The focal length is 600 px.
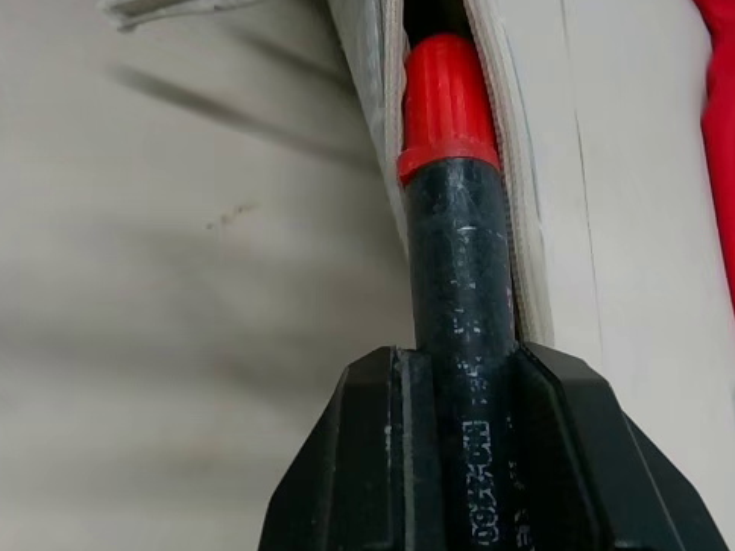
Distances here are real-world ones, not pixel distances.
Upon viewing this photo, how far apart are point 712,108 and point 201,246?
407 mm

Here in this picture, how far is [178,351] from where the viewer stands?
0.519 ft

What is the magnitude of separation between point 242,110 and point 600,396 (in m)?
0.147

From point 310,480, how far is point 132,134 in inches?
5.06

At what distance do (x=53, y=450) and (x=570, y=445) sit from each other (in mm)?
120

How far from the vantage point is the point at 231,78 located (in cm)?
18.6

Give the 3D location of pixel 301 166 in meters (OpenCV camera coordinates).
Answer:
(-0.021, -0.035, 0.193)

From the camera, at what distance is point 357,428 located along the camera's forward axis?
0.070 metres

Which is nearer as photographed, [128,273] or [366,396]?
[366,396]

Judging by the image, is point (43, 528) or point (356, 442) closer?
point (356, 442)

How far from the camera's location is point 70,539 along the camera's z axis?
135 millimetres

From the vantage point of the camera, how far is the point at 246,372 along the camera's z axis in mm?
168

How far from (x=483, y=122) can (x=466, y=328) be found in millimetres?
36

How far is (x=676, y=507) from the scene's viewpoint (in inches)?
2.35

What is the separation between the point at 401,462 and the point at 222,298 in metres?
0.113

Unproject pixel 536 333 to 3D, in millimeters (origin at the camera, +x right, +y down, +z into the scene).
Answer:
(30, 10, 106)

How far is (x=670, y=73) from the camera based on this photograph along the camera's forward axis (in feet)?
1.345

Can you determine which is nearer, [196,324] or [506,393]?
[506,393]

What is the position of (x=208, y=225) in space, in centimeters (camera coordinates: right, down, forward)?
(-4.4, -1.4, 17.2)

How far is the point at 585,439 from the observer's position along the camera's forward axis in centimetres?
6.5

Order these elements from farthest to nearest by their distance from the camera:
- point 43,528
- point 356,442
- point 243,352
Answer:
point 243,352 → point 43,528 → point 356,442

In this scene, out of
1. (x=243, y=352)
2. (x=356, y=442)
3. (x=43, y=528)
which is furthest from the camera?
(x=243, y=352)

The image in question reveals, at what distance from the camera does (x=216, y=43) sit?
18.5 cm
